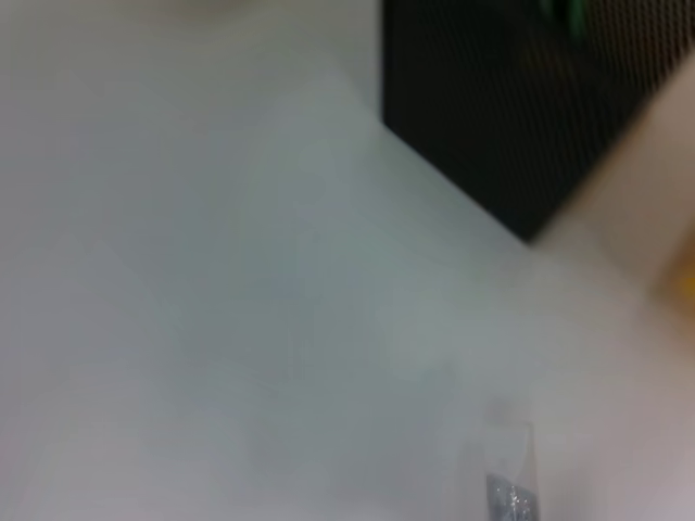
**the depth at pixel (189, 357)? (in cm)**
Looks like 22.6 cm.

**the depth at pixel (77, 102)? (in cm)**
Looks like 25.1 cm.

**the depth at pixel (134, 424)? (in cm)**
Looks like 22.1 cm.

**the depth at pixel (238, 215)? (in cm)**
Looks like 23.7 cm.

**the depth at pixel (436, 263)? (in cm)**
Looks like 23.1 cm.

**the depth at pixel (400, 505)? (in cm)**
Looks like 21.2 cm.

